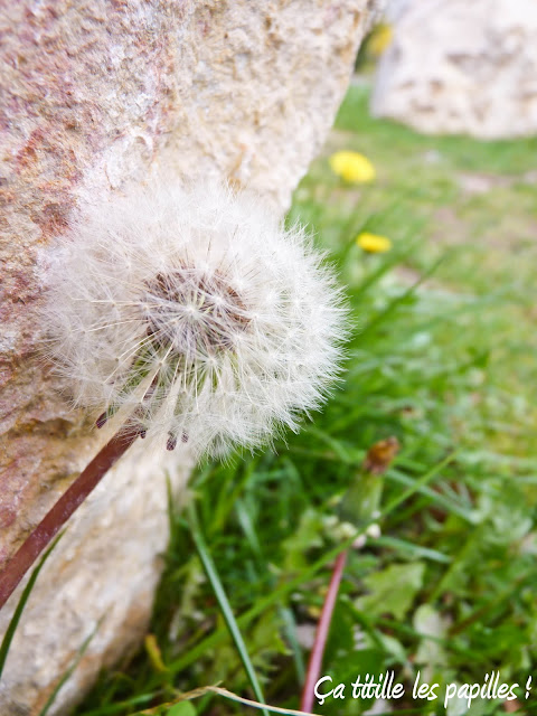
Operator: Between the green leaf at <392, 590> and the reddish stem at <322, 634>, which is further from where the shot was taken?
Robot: The green leaf.
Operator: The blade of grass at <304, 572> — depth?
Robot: ~21.9 cm.
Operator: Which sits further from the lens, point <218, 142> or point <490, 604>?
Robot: Point <490, 604>.
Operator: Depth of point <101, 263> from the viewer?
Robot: ~16.5 cm.
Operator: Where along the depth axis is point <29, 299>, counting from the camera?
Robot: ~16.4 cm.
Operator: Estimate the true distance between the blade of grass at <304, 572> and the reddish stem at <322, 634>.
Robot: ~1.6 cm.
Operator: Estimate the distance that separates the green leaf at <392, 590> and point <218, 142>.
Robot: ~13.3 cm.
